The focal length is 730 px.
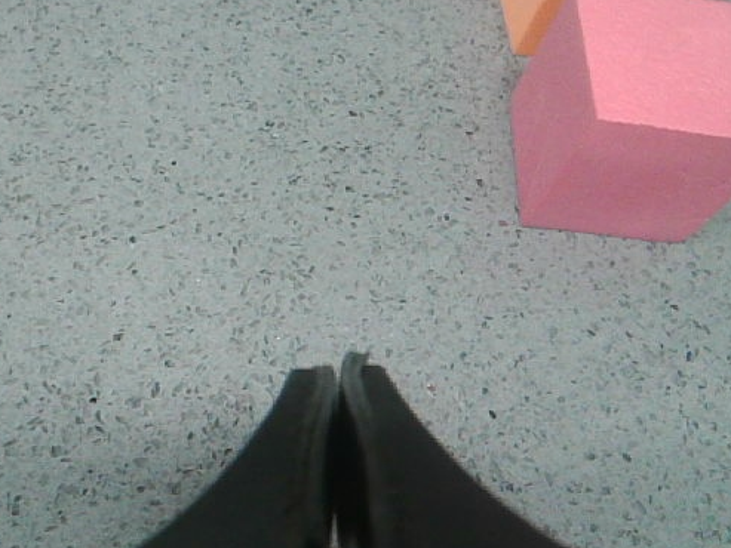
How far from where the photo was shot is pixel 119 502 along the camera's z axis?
19.1 cm

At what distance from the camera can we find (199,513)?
7.5cm

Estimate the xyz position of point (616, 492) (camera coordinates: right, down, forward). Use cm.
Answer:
(7.2, 6.3, 21.8)

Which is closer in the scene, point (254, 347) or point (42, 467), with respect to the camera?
point (42, 467)

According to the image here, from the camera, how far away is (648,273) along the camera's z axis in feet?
0.847

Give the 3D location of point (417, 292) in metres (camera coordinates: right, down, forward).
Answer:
(0.017, 0.006, 0.237)

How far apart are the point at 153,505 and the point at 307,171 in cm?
11.9

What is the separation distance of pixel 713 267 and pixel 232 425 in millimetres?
177

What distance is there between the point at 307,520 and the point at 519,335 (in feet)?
0.560

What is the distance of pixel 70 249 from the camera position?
22.2cm

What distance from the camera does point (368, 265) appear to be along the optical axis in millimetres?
238

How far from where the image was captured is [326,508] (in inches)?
3.78

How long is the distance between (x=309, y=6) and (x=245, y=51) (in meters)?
0.037

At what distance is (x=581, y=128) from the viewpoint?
8.57 inches

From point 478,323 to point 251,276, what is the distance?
0.074m

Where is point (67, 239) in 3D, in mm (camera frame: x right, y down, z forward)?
(-93, -11, 223)

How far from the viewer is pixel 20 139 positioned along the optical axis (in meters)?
0.237

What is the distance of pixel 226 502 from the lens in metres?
0.077

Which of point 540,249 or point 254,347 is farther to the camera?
point 540,249

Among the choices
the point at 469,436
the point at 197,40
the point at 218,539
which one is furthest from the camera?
the point at 197,40

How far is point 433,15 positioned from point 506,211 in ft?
0.317

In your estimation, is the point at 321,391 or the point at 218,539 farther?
the point at 321,391

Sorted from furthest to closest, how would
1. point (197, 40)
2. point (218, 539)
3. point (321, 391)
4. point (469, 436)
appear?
point (197, 40)
point (469, 436)
point (321, 391)
point (218, 539)
